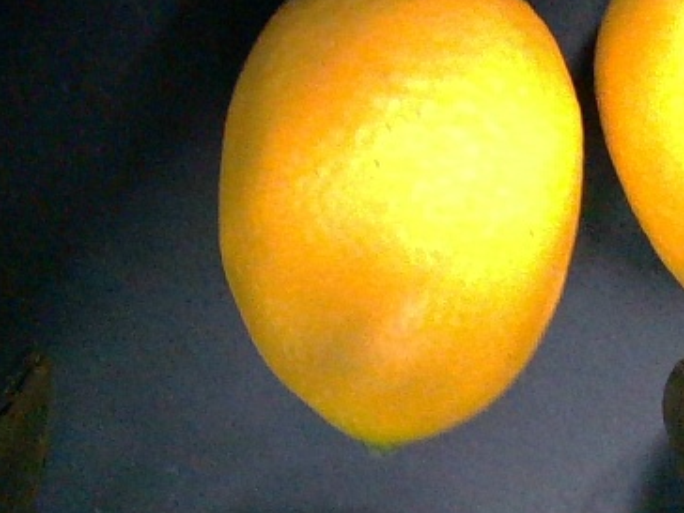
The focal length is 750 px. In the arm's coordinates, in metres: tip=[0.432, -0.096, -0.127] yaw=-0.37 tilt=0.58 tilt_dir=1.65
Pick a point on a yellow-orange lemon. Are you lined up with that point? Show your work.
Yellow-orange lemon: pixel (399, 186)
Going straight down, the gripper lands at: (366, 367)
Offset right in the image ≈ 0.005 m
Offset up in the image ≈ 0.027 m
Image right, in the arm's axes = (cos(yaw), sin(yaw)) = (cos(-0.37), sin(-0.37)) = (0.932, -0.362)
Image up, in the arm's axes = (-sin(yaw), cos(yaw)) = (0.362, 0.932)
Move = offset right * image right + offset up * image up = 0.005 * (0.932, -0.362) + 0.027 * (0.362, 0.932) = (0.014, 0.023) m
New position = tip + move = (0.432, -0.096) + (0.014, 0.023) = (0.446, -0.073) m
Length of the move = sqrt(0.014^2 + 0.023^2) = 0.027 m
Lined up (within 0.02 m)? 0.027 >= 0.02, so no
